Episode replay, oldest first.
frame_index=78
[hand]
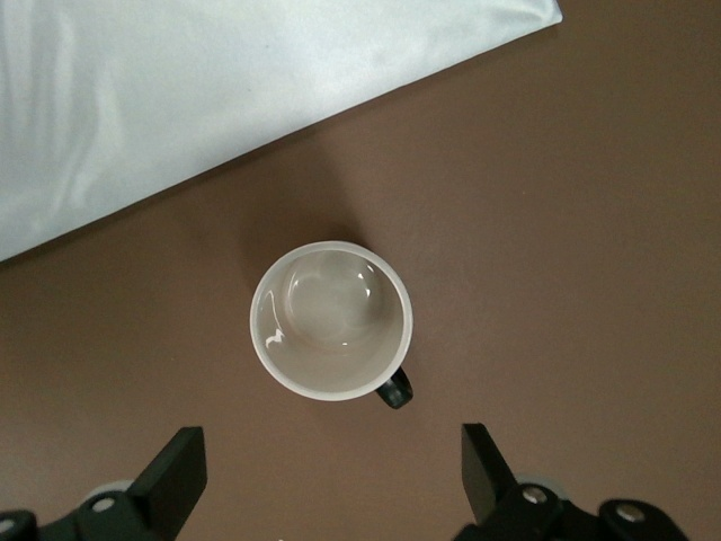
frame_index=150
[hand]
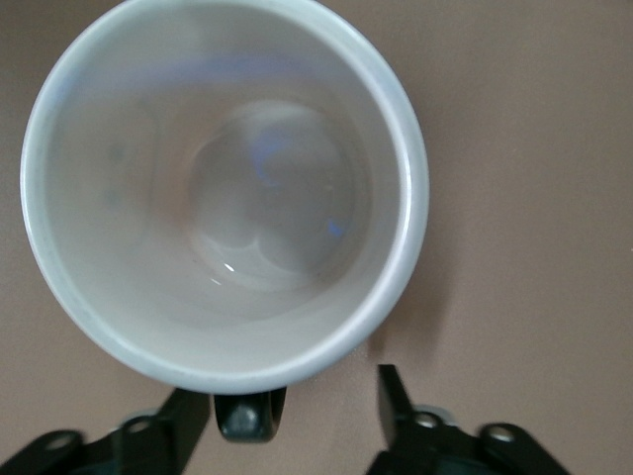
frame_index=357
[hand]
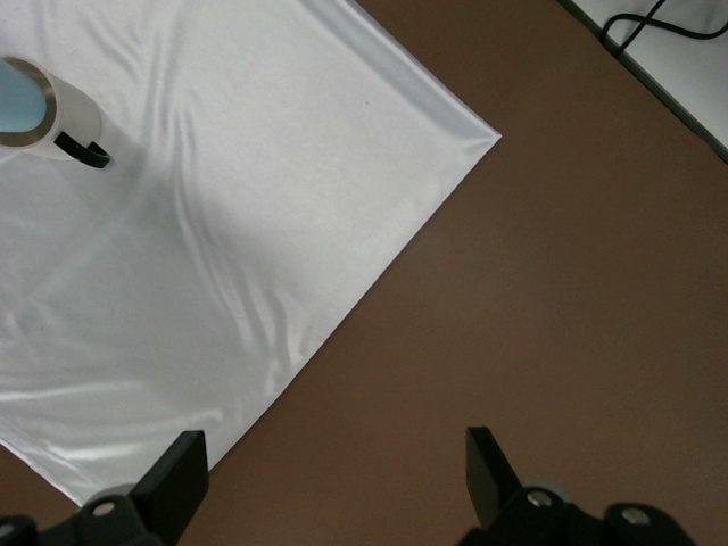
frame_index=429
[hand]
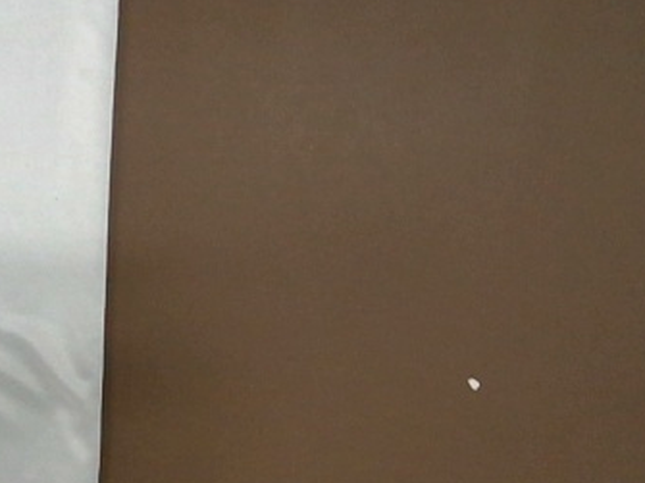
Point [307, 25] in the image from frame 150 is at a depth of 87 millimetres.
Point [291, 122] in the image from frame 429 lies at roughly 577 millimetres from the camera.
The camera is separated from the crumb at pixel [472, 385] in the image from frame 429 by 620 millimetres.
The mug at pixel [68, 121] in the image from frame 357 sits 465 millimetres from the camera.
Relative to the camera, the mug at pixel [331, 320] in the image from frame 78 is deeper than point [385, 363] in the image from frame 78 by 74 millimetres.
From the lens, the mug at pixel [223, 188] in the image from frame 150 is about 171 millimetres away.
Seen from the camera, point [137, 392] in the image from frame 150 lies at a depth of 181 millimetres.
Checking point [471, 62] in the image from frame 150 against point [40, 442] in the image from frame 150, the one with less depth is point [40, 442] in the image from frame 150.
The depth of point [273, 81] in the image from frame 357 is 523 millimetres.
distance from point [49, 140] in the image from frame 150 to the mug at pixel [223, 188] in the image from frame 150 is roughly 83 millimetres
